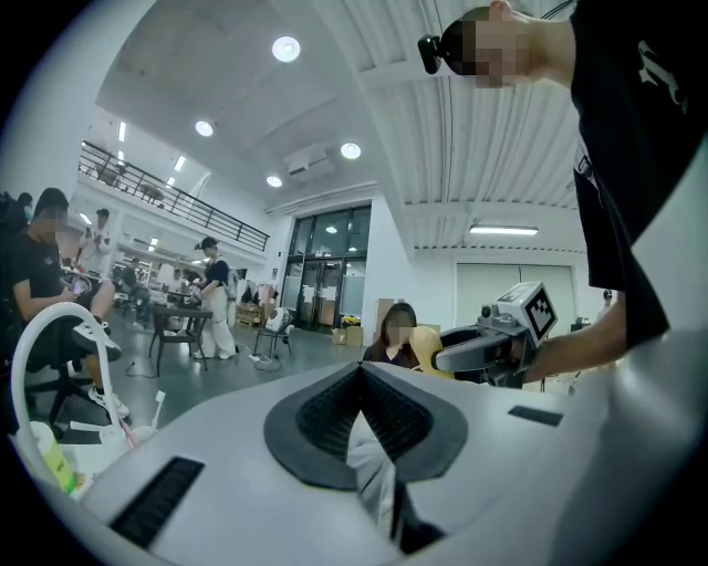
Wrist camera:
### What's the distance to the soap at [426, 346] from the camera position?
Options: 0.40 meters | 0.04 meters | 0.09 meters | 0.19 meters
0.19 meters

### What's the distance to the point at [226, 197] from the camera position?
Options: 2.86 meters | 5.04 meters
5.04 meters

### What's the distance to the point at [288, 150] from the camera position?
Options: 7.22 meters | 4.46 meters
4.46 meters

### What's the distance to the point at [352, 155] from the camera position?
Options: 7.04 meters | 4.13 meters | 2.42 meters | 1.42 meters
4.13 meters

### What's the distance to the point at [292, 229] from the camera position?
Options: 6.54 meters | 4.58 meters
6.54 meters

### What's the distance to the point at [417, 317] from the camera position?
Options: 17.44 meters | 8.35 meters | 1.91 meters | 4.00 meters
4.00 meters

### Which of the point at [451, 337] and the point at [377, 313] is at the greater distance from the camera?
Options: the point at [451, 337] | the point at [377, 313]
the point at [377, 313]

